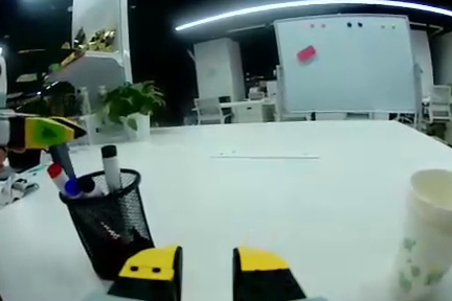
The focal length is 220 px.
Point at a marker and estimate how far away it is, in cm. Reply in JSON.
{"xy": [110, 161], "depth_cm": 16.8}
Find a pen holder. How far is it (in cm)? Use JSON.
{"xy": [110, 222], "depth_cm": 17.2}
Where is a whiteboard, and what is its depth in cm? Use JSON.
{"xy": [359, 70], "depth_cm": 100.9}
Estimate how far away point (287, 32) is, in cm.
117.0
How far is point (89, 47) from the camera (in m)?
1.106
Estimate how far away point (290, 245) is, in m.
0.215
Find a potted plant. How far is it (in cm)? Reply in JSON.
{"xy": [129, 105], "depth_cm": 100.3}
